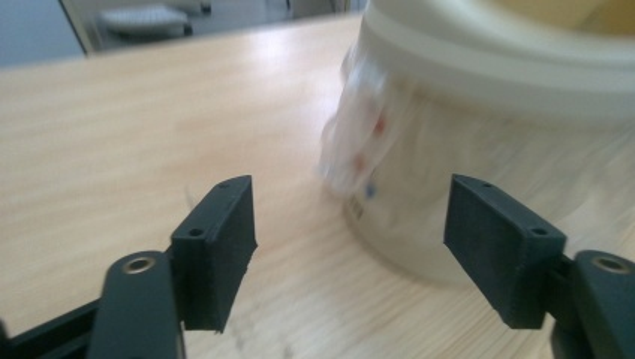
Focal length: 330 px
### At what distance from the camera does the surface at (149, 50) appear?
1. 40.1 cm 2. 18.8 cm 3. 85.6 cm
1

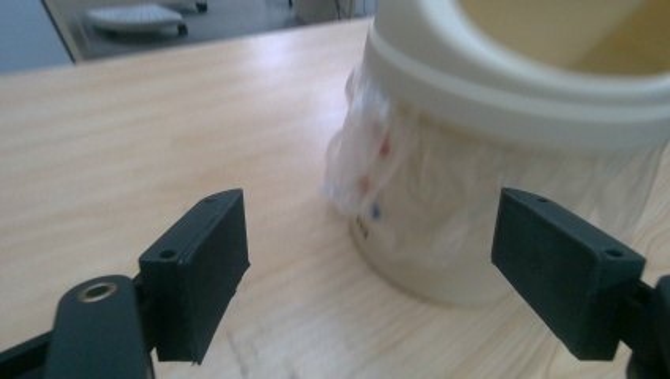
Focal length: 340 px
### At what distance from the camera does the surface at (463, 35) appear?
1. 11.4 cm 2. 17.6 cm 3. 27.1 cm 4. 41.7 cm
1

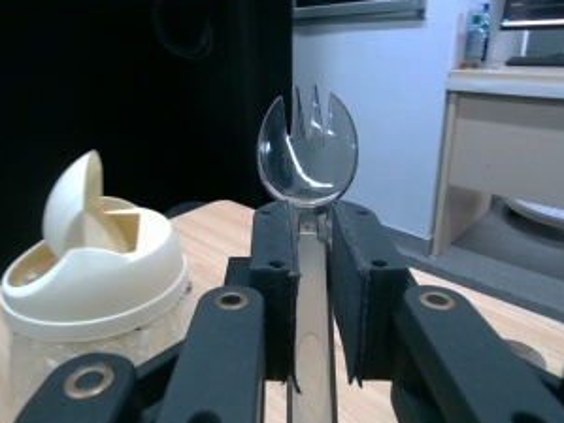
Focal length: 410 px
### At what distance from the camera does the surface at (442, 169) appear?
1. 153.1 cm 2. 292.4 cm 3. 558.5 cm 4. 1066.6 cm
1

